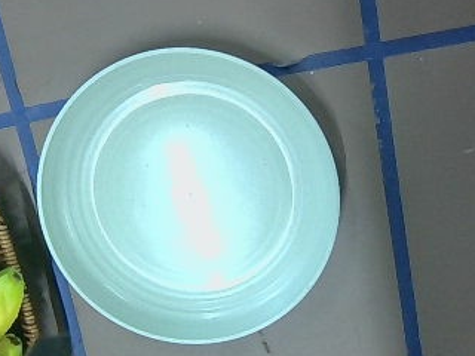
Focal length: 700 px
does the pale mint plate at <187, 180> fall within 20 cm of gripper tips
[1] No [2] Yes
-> [1]
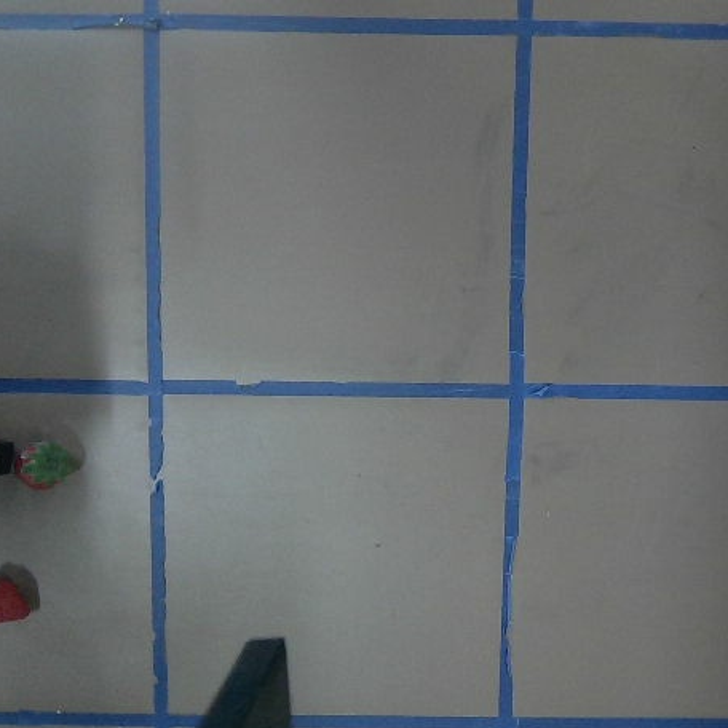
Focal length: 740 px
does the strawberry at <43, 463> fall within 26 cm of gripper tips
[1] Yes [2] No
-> [2]
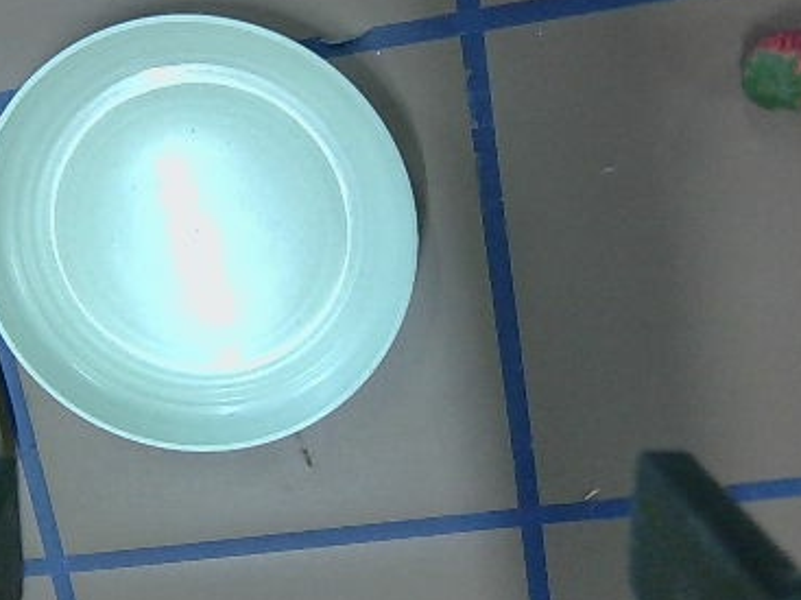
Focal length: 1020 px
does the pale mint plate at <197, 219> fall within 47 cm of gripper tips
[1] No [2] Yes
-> [2]
